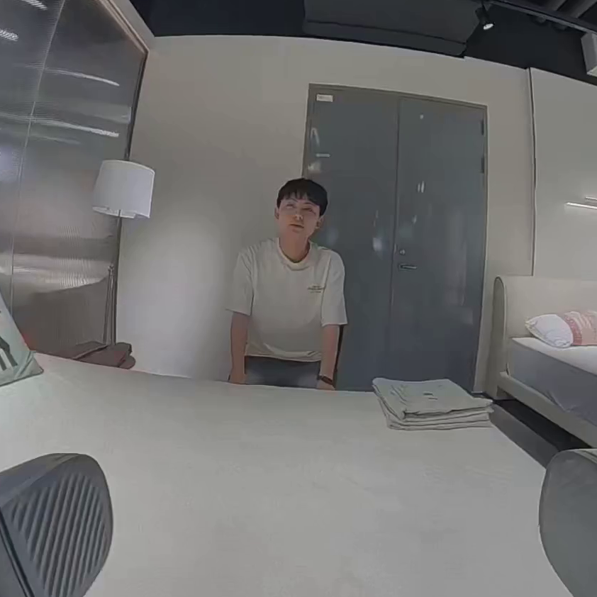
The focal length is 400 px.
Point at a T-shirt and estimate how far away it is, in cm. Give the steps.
Location: (289, 300)
Edge pixels: (230, 293), (343, 306)
Size in the image = √((343 − 230)² + (306 − 293)²) = 114 px
Actual size ≈ 43.2 cm
Distance from the camera = focal length × actual size / size in the image = 400 × 43.2 / 114 = 151.6 cm
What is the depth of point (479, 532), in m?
0.53
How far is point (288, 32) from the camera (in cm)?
289.5
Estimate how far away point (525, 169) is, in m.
3.00
